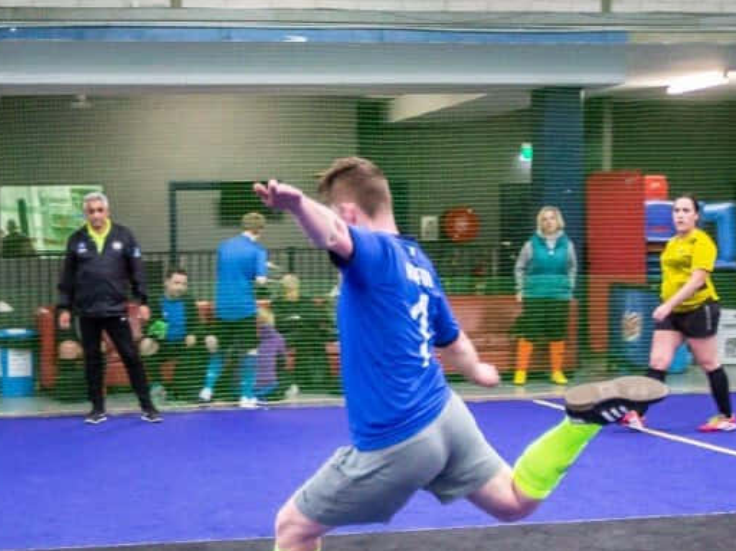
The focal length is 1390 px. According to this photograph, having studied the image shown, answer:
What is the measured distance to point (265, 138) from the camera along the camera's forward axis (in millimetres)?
21458

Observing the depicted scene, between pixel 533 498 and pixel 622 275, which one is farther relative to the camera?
pixel 622 275

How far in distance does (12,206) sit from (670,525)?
48.0 feet

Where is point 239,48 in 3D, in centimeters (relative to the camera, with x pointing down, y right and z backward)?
(-241, -138, -1510)

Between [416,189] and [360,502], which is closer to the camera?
[360,502]

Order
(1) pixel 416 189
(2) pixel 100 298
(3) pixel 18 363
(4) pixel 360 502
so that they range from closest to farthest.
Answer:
(4) pixel 360 502 → (2) pixel 100 298 → (3) pixel 18 363 → (1) pixel 416 189

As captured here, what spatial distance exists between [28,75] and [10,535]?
26.3ft

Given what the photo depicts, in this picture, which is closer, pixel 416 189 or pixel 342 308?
pixel 342 308

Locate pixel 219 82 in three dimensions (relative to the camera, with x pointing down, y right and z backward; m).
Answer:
(-2.08, -1.62, -15.25)

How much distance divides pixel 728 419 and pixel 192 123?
1142 centimetres

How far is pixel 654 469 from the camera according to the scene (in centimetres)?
961

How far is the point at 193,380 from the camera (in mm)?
14660

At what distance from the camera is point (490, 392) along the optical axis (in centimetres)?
1476

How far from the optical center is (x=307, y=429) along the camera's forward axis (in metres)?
12.0

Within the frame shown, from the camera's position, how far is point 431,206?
2240 cm

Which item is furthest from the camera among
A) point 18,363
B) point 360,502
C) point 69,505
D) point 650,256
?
point 650,256

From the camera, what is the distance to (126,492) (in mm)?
8798

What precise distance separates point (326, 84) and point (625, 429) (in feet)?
18.2

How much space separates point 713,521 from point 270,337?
7078mm

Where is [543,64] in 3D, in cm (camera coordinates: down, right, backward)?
(-234, 193, -1618)

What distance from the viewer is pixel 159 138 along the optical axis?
21031mm

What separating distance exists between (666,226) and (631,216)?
1.19 meters

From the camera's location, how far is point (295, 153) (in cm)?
2179
